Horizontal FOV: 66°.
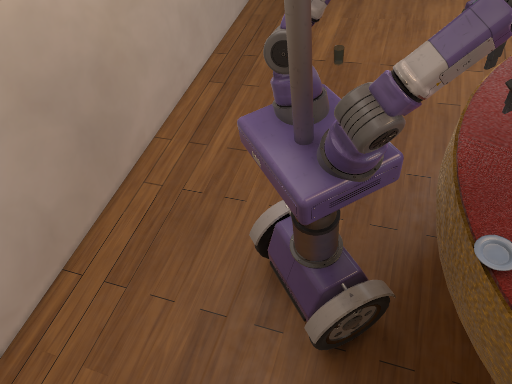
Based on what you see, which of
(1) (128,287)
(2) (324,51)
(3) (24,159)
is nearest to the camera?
(3) (24,159)

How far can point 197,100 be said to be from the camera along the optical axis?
276.0 cm

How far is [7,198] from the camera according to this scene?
5.357ft

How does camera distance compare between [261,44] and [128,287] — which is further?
[261,44]

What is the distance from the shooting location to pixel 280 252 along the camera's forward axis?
1.559 metres

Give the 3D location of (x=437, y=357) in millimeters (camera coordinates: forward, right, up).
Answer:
(1508, 697, -636)

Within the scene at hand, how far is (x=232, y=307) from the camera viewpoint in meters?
1.745

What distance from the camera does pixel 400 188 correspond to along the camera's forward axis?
204.4 centimetres

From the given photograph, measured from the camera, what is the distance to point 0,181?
159.0 centimetres

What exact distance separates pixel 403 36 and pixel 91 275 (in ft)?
8.778

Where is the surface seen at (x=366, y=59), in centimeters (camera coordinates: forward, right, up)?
(281.3, 79.1, 94.9)

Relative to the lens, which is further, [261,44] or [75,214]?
[261,44]

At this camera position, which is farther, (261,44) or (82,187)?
(261,44)

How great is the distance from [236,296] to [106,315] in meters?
0.604

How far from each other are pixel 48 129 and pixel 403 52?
7.733 feet

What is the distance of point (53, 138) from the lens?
1.803 meters

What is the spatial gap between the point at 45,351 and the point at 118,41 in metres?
1.563

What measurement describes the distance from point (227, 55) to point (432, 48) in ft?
8.433

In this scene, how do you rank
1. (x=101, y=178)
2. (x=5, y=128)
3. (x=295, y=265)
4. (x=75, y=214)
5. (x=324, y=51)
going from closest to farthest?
(x=295, y=265) < (x=5, y=128) < (x=75, y=214) < (x=101, y=178) < (x=324, y=51)

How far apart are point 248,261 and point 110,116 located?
1.093m

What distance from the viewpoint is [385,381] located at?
1.479 metres

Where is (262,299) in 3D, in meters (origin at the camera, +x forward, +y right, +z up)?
(1.751, 0.029, -0.479)

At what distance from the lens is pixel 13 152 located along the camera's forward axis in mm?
1623
